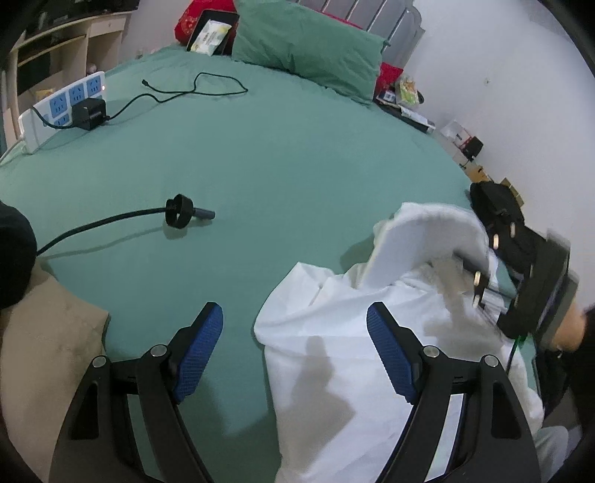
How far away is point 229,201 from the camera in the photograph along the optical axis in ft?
0.747

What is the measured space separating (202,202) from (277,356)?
16.0 centimetres

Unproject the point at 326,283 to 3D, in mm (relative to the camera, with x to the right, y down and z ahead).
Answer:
(26, 34, 190)

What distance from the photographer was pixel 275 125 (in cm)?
37.4

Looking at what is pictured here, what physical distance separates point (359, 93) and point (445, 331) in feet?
3.066

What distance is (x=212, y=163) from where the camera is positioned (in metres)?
0.255

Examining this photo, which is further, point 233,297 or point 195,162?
point 195,162

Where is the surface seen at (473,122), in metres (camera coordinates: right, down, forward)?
(1.872, -1.266, 1.598)

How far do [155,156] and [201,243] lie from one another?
14.3cm

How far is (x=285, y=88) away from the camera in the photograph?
22.37 inches

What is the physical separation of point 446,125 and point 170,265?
240.6 centimetres

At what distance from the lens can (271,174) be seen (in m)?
0.280

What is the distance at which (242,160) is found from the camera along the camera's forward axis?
0.277 metres

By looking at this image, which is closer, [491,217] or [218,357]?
[218,357]

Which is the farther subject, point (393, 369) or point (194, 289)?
point (194, 289)

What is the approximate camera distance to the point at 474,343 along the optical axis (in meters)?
0.174

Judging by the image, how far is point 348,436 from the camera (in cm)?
11.7

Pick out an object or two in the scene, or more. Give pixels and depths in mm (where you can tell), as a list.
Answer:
- tan cloth (45,357)
- green bed (260,156): 296 mm
- thin black cord (197,88)
- green pillow (309,48): 650 mm
- large white hoodie (357,357): 157 mm
